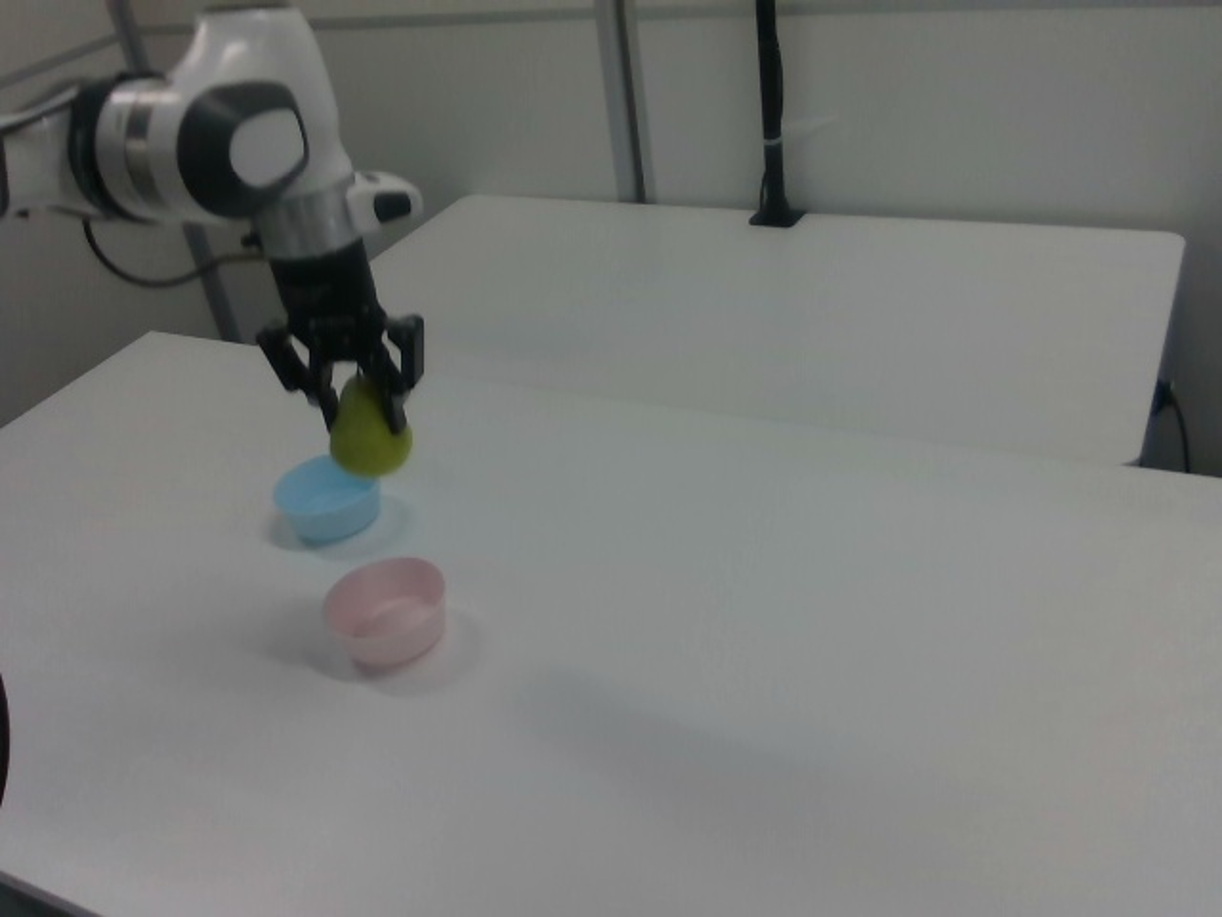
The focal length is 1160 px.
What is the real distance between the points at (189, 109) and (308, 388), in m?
0.295
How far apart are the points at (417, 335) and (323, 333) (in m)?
0.077
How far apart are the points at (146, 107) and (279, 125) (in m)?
0.085
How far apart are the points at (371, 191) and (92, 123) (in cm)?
20.2
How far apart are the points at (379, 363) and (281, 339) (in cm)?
8.6
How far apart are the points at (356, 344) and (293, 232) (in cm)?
11.2
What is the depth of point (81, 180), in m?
0.791
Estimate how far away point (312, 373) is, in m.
0.971
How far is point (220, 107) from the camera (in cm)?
75.7
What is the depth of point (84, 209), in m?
0.812
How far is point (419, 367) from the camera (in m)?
0.978
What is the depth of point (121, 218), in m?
0.825
